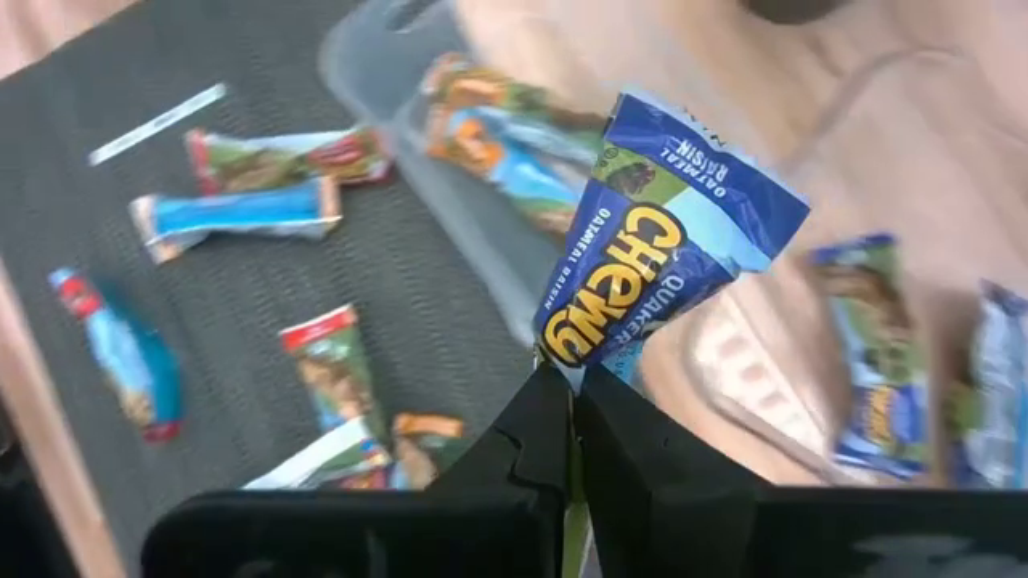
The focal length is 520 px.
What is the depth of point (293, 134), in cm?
34.2
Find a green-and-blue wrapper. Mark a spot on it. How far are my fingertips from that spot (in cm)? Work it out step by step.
Where the fingertips would meet: pixel (568, 382), depth: about 10.9 cm
Green-and-blue wrapper: pixel (686, 217), depth: about 8.9 cm
Forward = object depth - fingertip depth = 8.9 - 10.9 = -2.0 cm
Right of the fingertips: about 1.8 cm
Down from the fingertips: about -3.1 cm
Straight-line distance = sqrt(forward^2 + right^2 + down^2) = sqrt((-2.0)^2 + 1.8^2 + (-3.1)^2) = 4.1 cm
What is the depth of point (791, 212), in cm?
8.7
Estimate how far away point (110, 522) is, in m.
0.341
